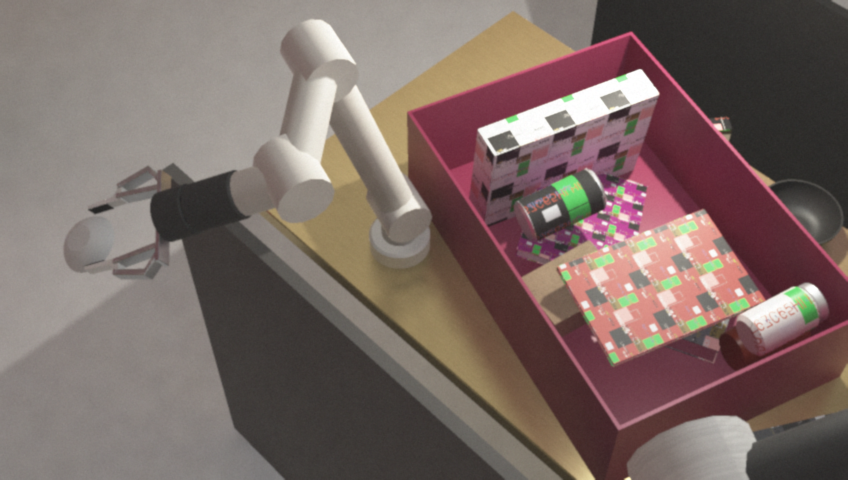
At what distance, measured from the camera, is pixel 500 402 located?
5.309 ft

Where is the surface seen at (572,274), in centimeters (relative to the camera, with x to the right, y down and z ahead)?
(20.6, 4.8, 158.8)

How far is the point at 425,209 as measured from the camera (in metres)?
1.679

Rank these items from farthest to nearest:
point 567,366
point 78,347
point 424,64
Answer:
point 424,64 > point 78,347 > point 567,366

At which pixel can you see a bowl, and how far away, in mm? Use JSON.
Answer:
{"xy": [88, 242], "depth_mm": 1437}

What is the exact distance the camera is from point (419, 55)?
116.97 inches

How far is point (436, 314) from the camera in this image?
1.709 meters

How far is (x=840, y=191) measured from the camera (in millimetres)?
2168

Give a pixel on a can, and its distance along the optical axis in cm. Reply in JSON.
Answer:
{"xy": [560, 205], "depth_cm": 163.2}

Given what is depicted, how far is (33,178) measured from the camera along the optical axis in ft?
8.915

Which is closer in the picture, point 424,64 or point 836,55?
point 836,55

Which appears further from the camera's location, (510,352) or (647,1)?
(647,1)

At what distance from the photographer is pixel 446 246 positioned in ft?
5.861

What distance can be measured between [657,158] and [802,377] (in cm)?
47.7

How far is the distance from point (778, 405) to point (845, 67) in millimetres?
694

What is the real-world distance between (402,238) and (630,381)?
393 mm

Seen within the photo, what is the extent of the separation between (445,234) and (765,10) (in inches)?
29.80

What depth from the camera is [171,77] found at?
9.590 feet

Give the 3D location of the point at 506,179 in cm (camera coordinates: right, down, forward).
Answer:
(12.4, -9.1, 171.2)
